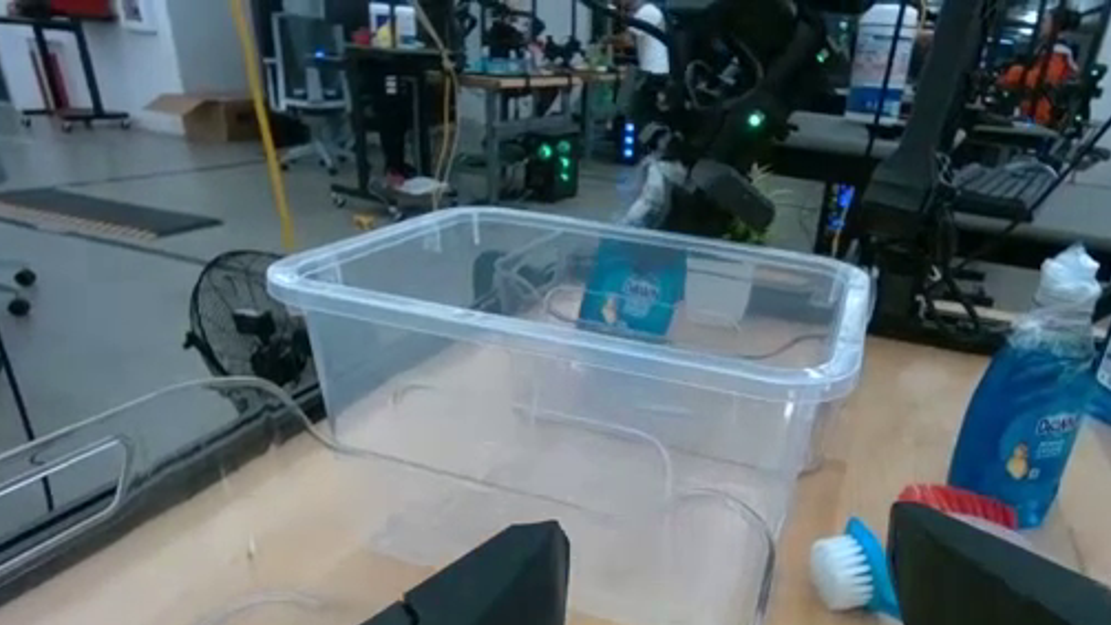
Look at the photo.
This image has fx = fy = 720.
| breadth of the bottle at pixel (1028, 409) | 60 millimeters |
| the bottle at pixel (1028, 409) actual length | 151 millimeters |
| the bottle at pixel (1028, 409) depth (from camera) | 408 millimeters |
